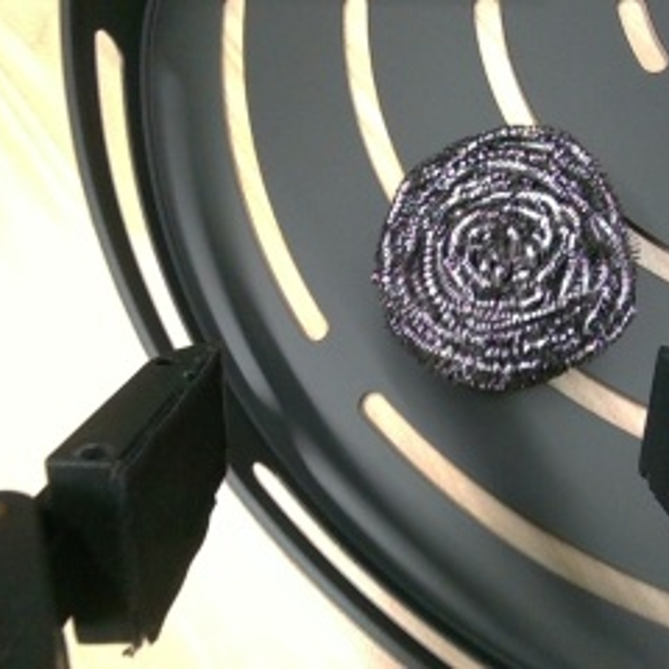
Sorting detections by x ascending, would the steel scourer come before or after an object sitting exactly at the image centre? -> after
To centre the steel scourer in the next shot, should the wrist yaw left or right? -> right
